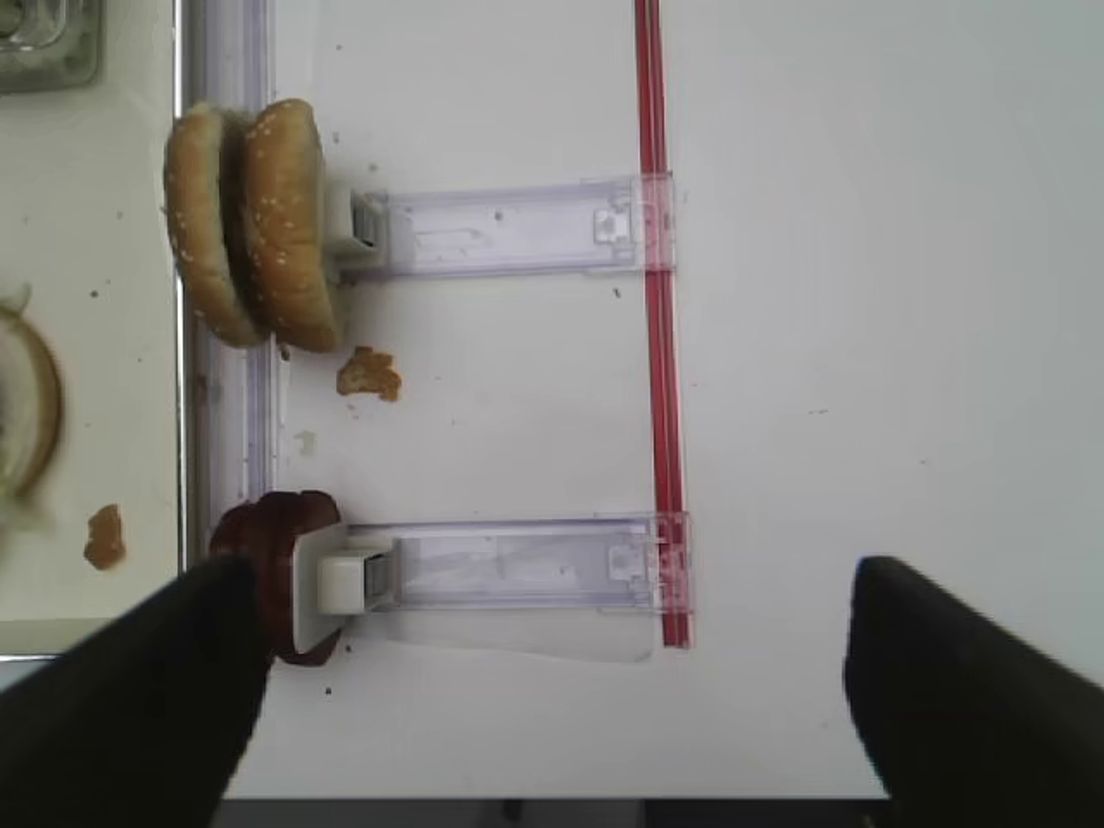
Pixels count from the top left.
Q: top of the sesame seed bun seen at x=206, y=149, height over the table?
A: 3.7 inches
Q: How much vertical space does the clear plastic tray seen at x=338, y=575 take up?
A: 2.2 inches
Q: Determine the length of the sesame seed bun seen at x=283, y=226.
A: 3.2 inches
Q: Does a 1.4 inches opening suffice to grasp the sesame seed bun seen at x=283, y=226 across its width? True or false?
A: true
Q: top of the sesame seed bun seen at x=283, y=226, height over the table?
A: 3.1 inches
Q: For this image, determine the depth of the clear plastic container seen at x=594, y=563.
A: 13.1 inches
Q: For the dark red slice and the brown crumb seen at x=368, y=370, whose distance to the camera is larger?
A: the brown crumb
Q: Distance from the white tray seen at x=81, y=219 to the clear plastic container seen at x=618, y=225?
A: 8.8 inches
